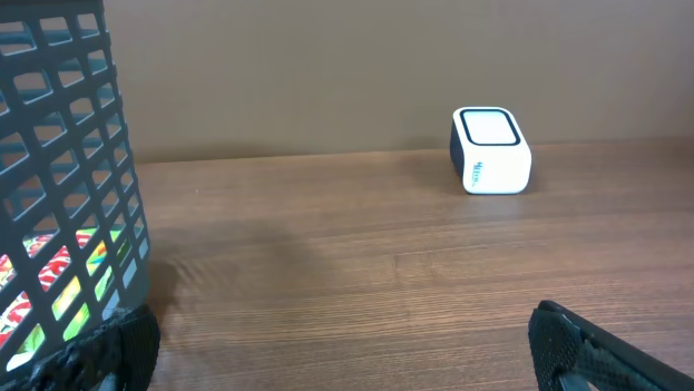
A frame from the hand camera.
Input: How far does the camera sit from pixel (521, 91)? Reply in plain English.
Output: The picture puts pixel (521, 91) at a depth of 60.3 centimeters.
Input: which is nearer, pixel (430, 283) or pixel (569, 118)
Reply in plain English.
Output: Out of pixel (430, 283) and pixel (569, 118), closest to the camera is pixel (430, 283).
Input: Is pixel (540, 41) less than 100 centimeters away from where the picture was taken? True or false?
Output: True.
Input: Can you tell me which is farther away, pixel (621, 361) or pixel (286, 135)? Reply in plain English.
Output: Ranking pixel (621, 361) and pixel (286, 135) by depth, the farther comes out as pixel (286, 135).
